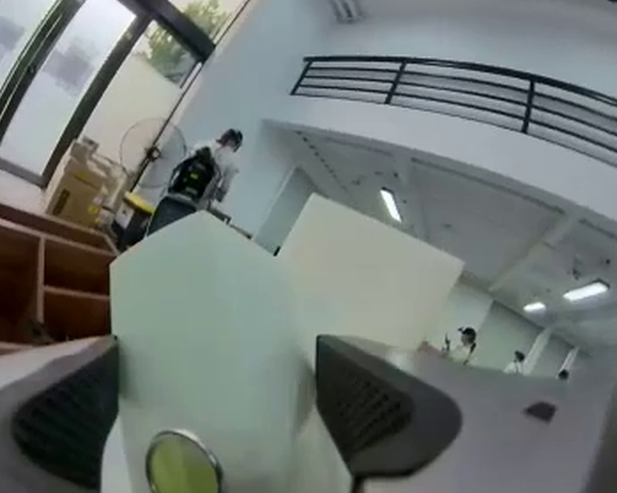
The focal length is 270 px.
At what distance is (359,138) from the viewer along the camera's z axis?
9.863 feet

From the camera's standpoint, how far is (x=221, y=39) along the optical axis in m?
2.765

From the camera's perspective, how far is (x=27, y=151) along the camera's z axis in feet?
5.375

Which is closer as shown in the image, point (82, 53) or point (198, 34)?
point (82, 53)

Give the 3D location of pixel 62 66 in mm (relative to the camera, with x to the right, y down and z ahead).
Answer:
(-2401, -1875, 1549)

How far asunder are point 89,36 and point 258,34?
2.260m

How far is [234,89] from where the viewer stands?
3094 mm

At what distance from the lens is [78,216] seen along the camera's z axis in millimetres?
1799

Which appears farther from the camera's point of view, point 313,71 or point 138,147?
point 313,71

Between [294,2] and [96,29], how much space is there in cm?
296.0

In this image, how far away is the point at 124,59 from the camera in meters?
2.031

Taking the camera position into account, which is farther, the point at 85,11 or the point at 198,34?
the point at 198,34

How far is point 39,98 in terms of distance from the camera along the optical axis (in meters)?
1.513

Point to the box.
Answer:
(216, 364)

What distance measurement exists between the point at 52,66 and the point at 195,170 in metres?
2.194

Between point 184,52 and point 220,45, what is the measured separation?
0.491 metres

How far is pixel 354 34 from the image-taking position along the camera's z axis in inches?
143.59

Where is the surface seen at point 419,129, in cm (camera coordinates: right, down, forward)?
(118.8, -113.2, 263.3)
